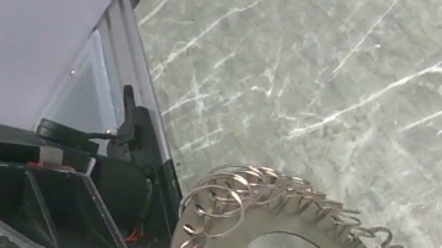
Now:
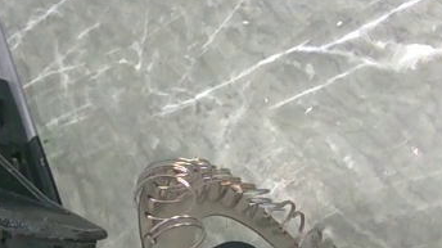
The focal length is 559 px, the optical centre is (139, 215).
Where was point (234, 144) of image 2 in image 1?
[360, 167]
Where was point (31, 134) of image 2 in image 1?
[165, 157]
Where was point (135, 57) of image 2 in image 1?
[266, 83]
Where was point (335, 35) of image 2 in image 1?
out of view
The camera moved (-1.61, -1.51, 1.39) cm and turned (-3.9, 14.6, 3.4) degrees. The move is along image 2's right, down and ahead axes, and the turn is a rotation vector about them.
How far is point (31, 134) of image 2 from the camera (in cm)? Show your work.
Same point in image 1: (165, 157)
Lens distortion: small
With the camera's turn undone = (165, 157) rotated by (3.9, -14.6, -3.4) degrees = (16, 119)
Shift in x = 16 - 31 = -15 px
Pixels from centre = 16 - 139 = -123 px
Depth = (focal length * move right - pixels from centre * move ahead) / shift = (559 * (-1.61) - (-123) * 1.39) / (-15) = (-899.99 - (-170.97)) / (-15) = -729.02 / (-15) = 48.6 cm
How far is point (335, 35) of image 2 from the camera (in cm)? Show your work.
Same point in image 1: out of view, so can't triangulate
Depth by eye: about 31.1 cm
